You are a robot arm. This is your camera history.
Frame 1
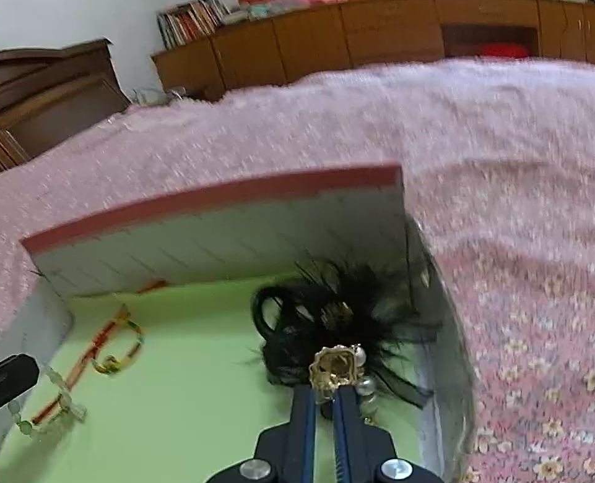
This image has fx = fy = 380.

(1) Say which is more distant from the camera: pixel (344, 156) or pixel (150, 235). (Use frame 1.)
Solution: Pixel (344, 156).
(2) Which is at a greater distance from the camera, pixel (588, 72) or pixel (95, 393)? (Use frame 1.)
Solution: Pixel (588, 72).
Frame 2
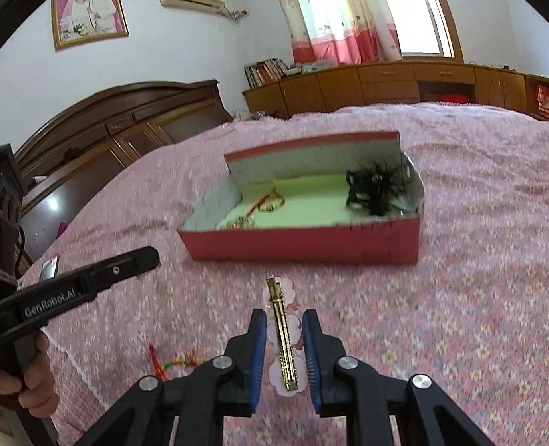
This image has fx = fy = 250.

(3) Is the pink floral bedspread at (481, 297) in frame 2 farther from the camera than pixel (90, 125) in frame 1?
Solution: No.
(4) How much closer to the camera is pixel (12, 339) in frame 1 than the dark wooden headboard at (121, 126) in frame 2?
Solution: 35 inches.
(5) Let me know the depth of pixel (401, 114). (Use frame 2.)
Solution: Approximately 32 inches.
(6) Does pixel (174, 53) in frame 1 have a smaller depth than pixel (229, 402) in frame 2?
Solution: No.
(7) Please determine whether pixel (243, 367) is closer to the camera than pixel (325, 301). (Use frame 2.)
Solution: Yes.
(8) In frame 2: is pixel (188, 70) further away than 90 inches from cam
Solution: No.
